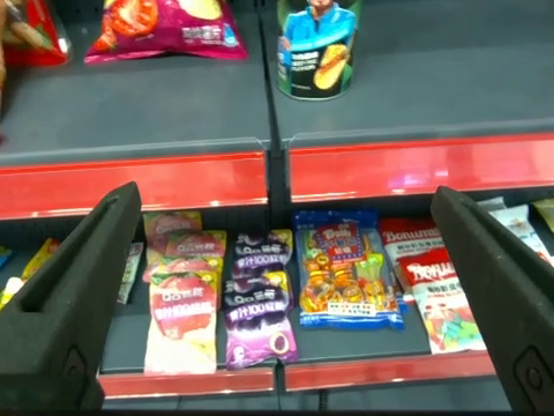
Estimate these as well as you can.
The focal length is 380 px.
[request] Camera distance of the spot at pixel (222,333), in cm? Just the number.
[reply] 59.4
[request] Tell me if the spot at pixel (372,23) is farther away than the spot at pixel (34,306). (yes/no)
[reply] yes
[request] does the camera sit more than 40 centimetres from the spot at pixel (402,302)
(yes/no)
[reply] yes
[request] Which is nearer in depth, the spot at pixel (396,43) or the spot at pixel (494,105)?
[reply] spot at pixel (494,105)
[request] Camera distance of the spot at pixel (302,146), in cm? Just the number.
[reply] 27.3
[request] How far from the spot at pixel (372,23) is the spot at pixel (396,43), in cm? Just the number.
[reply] 6.0
